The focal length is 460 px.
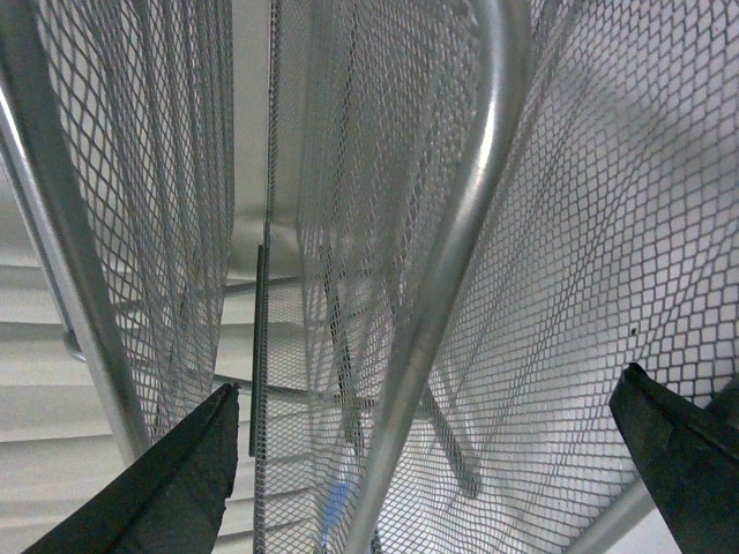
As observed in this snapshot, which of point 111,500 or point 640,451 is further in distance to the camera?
point 640,451

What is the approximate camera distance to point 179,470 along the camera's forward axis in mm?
74

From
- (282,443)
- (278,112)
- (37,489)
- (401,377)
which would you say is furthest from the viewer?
(37,489)

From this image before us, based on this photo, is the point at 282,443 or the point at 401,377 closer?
the point at 401,377

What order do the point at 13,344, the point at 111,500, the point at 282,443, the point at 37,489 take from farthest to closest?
the point at 37,489
the point at 13,344
the point at 282,443
the point at 111,500

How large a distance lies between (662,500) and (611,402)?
0.021 metres

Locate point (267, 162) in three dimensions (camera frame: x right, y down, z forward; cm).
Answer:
(-8.8, -10.4, 39.5)

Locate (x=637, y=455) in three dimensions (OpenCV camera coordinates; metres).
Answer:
(0.055, 0.036, 0.094)

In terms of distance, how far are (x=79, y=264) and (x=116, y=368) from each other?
0.025 meters

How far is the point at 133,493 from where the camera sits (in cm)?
6.9

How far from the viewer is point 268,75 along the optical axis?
13.82 inches

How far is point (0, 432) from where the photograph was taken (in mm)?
511

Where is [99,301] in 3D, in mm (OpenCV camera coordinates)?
(-53, 4, 89)

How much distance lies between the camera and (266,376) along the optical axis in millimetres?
304

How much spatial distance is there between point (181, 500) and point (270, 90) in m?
0.338

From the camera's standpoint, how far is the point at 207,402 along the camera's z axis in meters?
0.091

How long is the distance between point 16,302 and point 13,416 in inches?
7.27

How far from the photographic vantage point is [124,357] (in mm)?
99

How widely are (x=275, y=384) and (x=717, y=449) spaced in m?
0.263

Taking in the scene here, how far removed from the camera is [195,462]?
0.260 ft

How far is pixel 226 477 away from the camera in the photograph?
93 millimetres

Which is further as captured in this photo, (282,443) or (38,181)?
(282,443)
